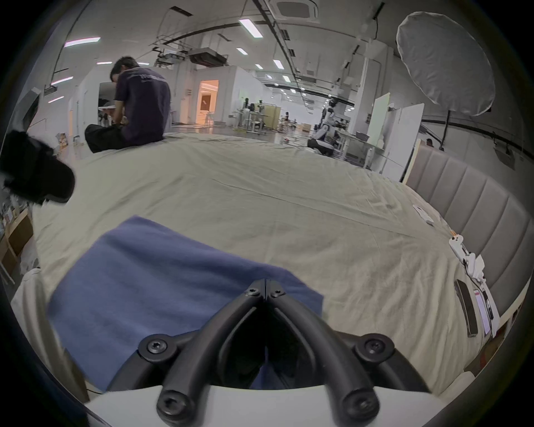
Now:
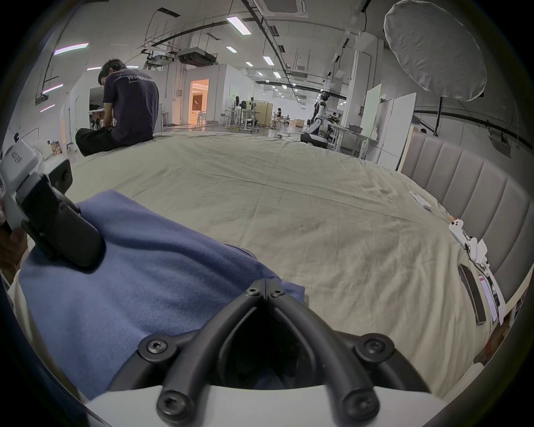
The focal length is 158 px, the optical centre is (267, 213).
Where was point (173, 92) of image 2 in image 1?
[182, 91]
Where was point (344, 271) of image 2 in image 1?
[353, 286]
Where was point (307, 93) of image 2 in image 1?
[315, 98]
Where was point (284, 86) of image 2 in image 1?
[292, 90]
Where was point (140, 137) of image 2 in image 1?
[151, 137]
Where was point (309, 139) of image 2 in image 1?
[316, 144]
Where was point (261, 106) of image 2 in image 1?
[269, 109]
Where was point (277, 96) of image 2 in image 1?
[285, 99]
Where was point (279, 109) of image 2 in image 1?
[286, 113]
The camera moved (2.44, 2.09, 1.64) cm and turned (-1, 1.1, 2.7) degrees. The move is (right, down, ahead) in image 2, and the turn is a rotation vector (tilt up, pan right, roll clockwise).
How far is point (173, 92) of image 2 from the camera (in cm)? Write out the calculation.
Match in image 1: (182, 91)
Lens distortion: too large to triangulate
Estimated depth ≈ 472.3 cm
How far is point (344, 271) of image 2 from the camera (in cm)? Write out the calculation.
Match in image 1: (353, 286)
Lens distortion: too large to triangulate
Estimated depth ≈ 15.7 cm
